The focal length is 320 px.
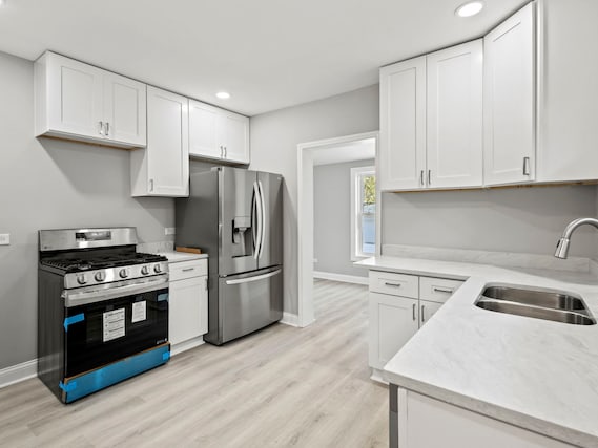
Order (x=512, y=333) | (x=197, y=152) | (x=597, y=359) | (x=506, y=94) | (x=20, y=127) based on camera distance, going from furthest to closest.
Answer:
(x=197, y=152) > (x=20, y=127) > (x=506, y=94) > (x=512, y=333) > (x=597, y=359)

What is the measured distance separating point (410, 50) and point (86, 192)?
3.11 m

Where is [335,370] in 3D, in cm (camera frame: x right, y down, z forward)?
(31, 125, 275)

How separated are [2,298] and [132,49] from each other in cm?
223

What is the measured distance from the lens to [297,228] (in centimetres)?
383

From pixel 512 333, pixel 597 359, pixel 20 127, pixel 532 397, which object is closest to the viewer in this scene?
pixel 532 397

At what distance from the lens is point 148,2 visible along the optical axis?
6.54 ft

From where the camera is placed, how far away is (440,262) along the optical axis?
266cm

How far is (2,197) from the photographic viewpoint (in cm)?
251

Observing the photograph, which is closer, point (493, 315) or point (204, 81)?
point (493, 315)

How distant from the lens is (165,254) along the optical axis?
3.39 metres

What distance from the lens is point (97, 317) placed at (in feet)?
7.79

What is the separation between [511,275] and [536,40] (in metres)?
1.47

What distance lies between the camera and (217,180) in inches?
127

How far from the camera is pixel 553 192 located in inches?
92.3

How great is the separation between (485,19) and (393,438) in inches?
102

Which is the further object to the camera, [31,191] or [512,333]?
[31,191]

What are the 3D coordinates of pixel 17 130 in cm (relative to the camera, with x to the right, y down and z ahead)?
(-229, -76, 259)

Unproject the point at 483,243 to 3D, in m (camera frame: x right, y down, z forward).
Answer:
(1.49, 0.16, 2.63)

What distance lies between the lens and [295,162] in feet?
12.6

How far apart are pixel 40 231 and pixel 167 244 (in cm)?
119

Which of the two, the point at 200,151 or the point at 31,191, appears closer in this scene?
the point at 31,191

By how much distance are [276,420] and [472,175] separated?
2.21m
